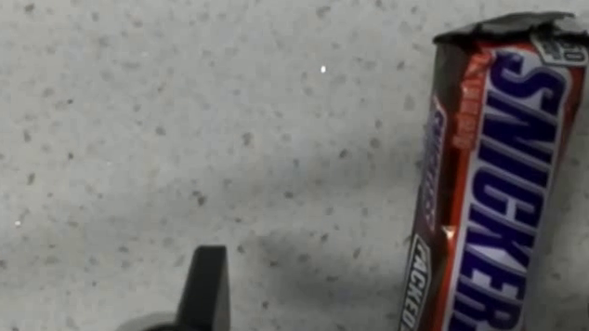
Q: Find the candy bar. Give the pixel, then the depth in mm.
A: (490, 208), 154 mm
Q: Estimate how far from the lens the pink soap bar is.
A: no pink soap bar in this image
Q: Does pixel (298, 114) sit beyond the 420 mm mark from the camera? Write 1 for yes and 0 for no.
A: 0
